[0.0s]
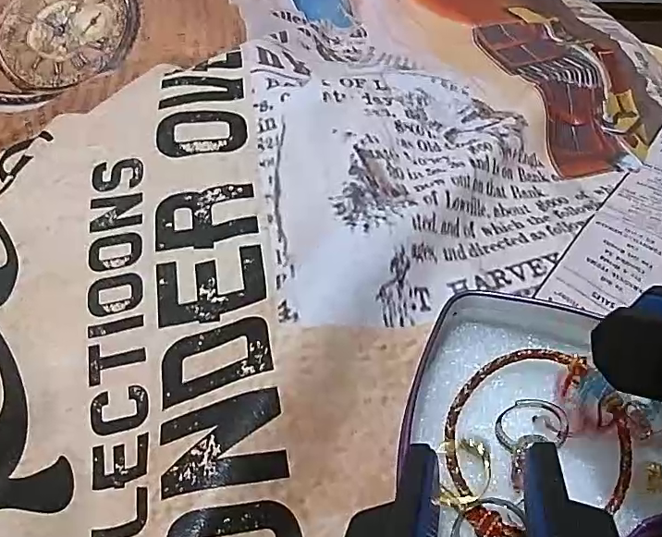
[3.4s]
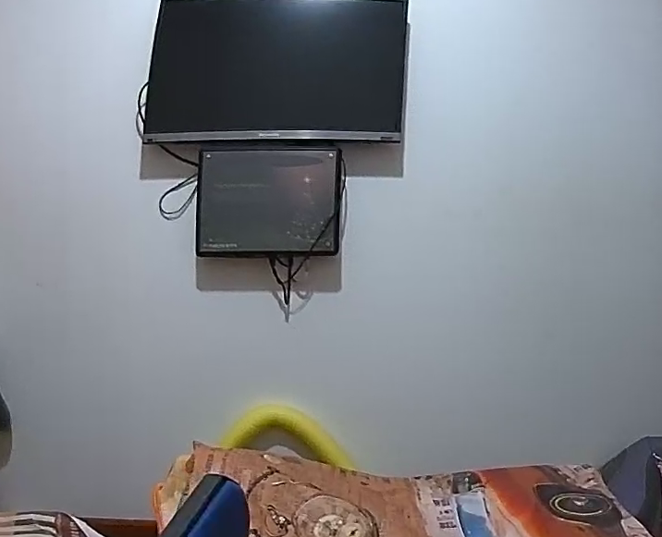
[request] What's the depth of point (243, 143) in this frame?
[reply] Roughly 60.3 inches.
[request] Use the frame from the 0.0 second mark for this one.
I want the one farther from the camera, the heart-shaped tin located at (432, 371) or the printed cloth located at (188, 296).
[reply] The printed cloth.
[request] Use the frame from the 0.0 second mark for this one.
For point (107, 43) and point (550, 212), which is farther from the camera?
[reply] Point (107, 43).
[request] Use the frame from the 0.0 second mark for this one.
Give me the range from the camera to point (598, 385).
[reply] Roughly 6.0 inches.
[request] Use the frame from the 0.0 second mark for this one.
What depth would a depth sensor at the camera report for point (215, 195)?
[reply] Roughly 8.9 inches.
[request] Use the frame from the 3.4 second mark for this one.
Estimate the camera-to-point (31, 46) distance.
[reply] Roughly 60.8 inches.
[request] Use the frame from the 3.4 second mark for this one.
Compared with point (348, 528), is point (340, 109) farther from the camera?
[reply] Yes.
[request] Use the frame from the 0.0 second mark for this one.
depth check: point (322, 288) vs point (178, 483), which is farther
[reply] Point (322, 288).
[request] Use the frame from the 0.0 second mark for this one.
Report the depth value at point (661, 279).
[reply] Roughly 7.9 inches.
